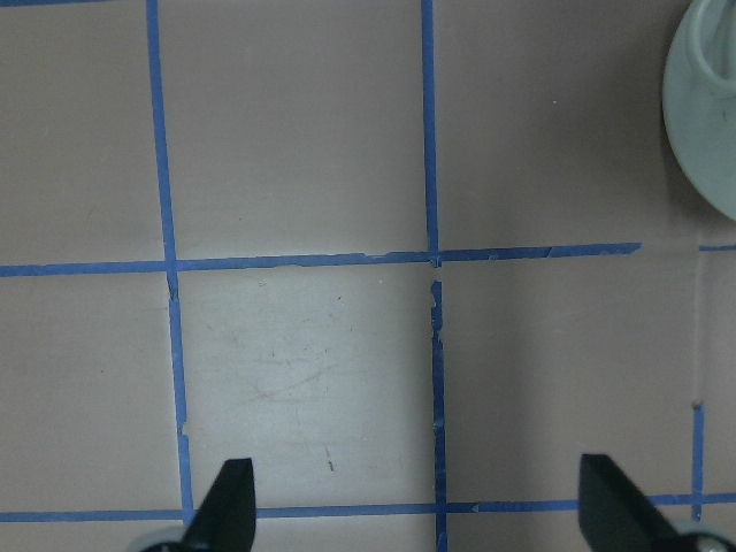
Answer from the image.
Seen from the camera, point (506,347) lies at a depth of 48.6 cm.
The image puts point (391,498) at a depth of 50.3 cm.
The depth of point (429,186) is 47.2 cm.
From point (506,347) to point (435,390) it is 7.6 cm.
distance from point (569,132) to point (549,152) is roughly 2.4 cm
